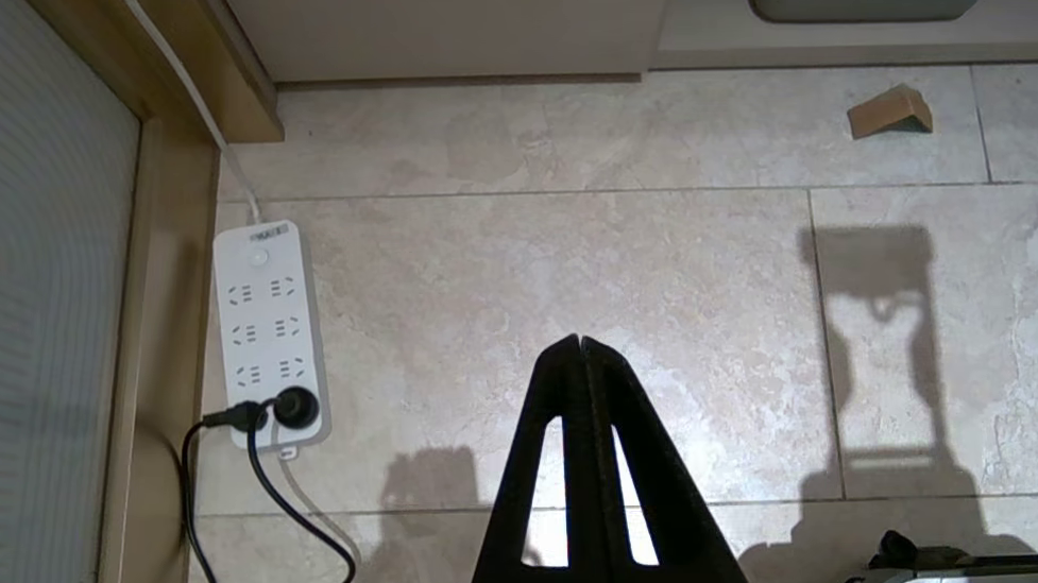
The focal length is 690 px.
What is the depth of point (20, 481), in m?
0.473
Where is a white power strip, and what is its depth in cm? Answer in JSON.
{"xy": [268, 307], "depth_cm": 67.8}
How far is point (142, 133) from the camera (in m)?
0.621
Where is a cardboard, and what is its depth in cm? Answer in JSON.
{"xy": [896, 110], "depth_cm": 71.4}
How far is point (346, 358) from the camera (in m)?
0.702
